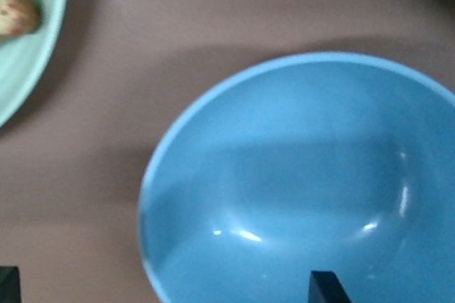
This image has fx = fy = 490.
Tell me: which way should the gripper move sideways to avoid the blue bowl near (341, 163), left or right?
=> left
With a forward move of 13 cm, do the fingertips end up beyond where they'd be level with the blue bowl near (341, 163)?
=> yep
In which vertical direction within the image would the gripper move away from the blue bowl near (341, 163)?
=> down
